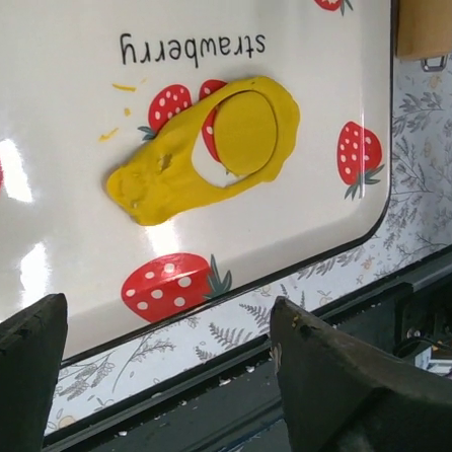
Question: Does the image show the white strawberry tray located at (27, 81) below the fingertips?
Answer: No.

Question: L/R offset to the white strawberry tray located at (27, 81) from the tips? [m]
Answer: Left: 0.07 metres.

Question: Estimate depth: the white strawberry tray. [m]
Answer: 0.22 metres.

